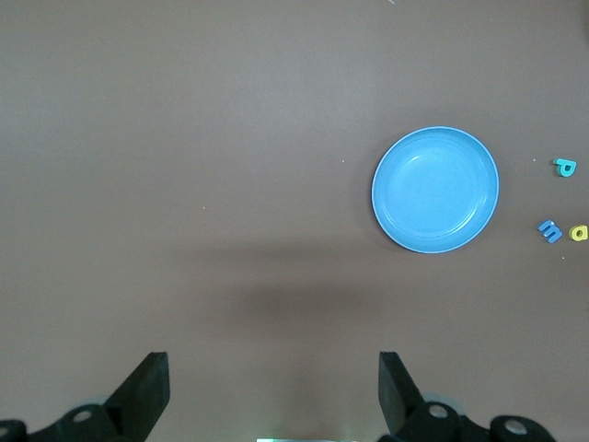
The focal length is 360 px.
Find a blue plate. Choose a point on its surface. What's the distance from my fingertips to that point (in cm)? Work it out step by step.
Where the fingertips would meet: at (274, 359), depth ≈ 16.4 cm
Blue plate: at (436, 179), depth ≈ 56.7 cm
Forward = object depth - fingertip depth = 56.7 - 16.4 = 40.3 cm
Right of the fingertips ≈ 23.2 cm
Down from the fingertips ≈ -13.5 cm
Total distance = √(forward² + right² + down²) = √(40.3² + 23.2² + (-13.5)²) = 48.4 cm
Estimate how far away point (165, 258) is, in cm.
60.0
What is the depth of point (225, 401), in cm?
64.6
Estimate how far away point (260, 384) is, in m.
0.639
